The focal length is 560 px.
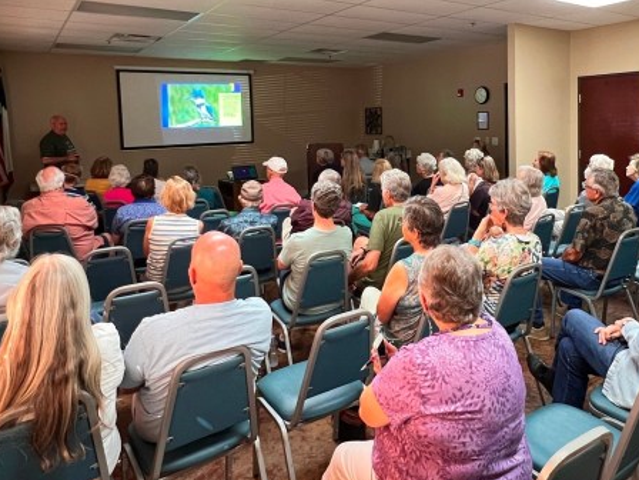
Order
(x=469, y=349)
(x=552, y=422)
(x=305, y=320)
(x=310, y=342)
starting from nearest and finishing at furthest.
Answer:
(x=469, y=349), (x=552, y=422), (x=305, y=320), (x=310, y=342)

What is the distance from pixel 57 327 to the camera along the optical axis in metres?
1.65

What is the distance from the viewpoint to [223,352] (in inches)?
75.2

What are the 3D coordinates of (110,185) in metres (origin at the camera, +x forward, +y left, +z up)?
(6.84, 2.39, 0.65)

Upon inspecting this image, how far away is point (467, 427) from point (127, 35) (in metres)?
7.78

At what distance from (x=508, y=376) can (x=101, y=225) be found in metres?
5.60

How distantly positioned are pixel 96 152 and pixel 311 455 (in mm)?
8863

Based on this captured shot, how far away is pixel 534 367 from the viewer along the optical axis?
2.86 m

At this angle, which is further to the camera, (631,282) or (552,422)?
(631,282)

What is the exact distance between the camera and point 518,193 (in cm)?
301

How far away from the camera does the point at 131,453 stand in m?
2.10

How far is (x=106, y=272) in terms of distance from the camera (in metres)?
3.75

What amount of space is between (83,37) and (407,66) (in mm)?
5974

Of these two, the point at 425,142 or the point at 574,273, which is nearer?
the point at 574,273

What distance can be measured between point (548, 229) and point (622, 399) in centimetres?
261

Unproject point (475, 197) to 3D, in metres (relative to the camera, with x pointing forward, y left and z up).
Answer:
(5.21, -1.51, 0.40)

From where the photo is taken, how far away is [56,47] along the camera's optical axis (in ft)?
29.9

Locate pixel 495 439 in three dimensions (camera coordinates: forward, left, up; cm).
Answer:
(145, -46, -52)

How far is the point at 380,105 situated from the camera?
1212 centimetres

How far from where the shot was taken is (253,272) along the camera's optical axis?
3027mm

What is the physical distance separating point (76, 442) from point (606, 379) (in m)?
1.92

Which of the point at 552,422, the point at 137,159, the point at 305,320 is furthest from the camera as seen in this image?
the point at 137,159

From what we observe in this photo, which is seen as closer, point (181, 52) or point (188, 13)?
point (188, 13)
